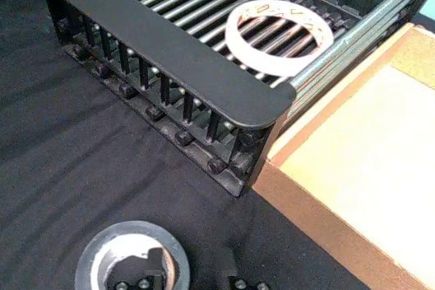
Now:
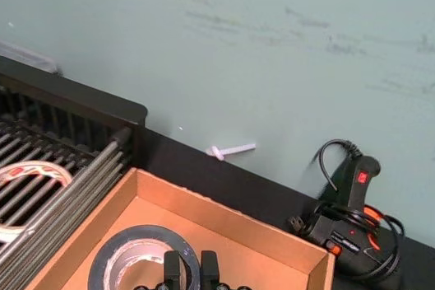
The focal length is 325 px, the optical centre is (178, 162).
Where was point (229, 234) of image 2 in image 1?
out of view
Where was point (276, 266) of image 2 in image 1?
out of view
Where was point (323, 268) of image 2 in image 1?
out of view
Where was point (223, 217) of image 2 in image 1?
out of view
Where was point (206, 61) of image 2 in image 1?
out of view
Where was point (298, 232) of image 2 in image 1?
out of view
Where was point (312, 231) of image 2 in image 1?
out of view
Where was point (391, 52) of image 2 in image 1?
out of view
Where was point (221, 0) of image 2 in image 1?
out of view
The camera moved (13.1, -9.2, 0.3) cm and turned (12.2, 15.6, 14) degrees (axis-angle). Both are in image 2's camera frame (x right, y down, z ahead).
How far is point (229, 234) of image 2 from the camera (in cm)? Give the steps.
Same point in image 1: out of view, so can't triangulate
Depth by eye ≈ 31.9 cm
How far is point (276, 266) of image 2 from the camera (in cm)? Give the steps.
Same point in image 1: out of view, so can't triangulate
Depth by eye ≈ 30.4 cm
